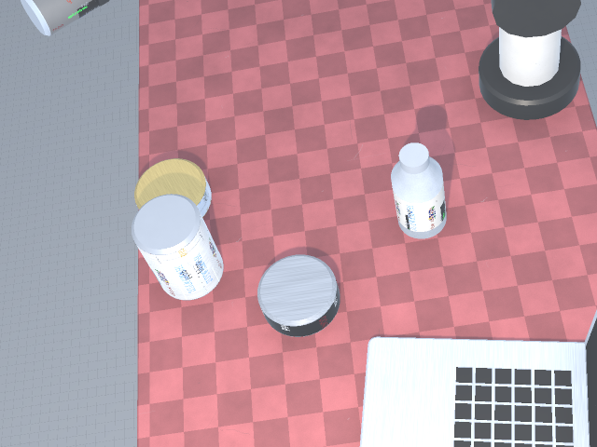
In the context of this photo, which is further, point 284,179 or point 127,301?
point 127,301

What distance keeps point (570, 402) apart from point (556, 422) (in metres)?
0.024

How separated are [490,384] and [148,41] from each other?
2.137 feet

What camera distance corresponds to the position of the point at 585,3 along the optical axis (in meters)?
2.050

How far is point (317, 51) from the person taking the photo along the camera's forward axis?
1281mm

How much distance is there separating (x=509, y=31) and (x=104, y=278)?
1072mm

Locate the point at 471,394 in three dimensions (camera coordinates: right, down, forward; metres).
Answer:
(0.170, 0.168, 0.998)

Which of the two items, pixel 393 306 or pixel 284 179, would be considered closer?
pixel 393 306

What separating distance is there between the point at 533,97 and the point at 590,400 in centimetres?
36.4

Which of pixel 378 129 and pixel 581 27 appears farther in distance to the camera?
pixel 581 27

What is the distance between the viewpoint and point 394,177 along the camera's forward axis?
1.053 metres

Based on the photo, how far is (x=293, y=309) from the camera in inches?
41.57

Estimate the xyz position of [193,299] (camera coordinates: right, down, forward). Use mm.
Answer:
(-115, 84, 1118)

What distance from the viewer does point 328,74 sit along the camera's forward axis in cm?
125.9

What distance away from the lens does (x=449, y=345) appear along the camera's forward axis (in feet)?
3.378

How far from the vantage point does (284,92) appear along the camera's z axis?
125.6 centimetres

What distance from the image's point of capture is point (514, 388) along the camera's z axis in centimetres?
99.4
